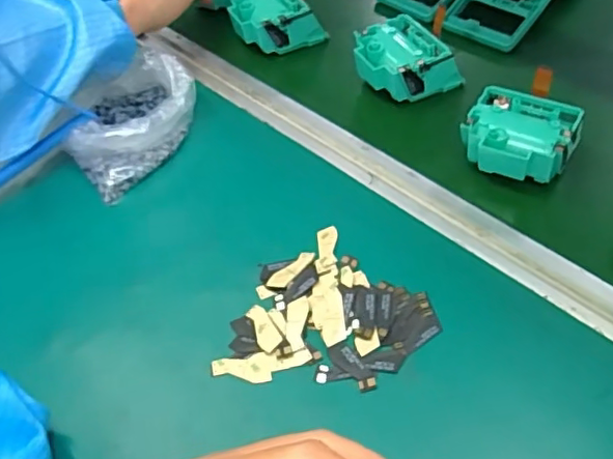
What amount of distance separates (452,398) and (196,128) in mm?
318

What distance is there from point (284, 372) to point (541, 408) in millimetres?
147

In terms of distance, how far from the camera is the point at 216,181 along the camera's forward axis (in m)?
0.493

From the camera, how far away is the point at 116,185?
0.476 m

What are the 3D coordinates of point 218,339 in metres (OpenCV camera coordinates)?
(-0.055, 0.069, 0.385)

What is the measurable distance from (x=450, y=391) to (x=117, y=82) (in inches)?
15.28

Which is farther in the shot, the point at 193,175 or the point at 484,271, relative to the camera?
the point at 193,175

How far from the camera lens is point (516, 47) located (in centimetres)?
55.5

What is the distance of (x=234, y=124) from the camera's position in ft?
1.723

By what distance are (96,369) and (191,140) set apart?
0.705 ft

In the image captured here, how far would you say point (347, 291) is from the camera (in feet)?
1.269

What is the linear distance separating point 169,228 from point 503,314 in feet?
0.837

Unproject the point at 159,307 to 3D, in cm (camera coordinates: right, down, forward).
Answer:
(-9.8, 5.2, 41.4)

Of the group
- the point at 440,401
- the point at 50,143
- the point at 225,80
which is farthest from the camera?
the point at 225,80

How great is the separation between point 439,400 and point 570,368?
3.09 inches

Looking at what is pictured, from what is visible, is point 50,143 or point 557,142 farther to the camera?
point 50,143

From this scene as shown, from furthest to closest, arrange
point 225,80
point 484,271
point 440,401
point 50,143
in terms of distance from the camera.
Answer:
point 225,80 > point 50,143 > point 484,271 > point 440,401

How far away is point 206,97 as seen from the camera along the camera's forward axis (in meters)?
0.549

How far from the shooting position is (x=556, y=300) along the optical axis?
369mm

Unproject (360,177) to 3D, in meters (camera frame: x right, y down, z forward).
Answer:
(0.041, -0.040, 0.462)

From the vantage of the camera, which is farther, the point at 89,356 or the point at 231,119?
the point at 231,119

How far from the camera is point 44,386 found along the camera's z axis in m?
0.381

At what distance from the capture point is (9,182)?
1.607ft
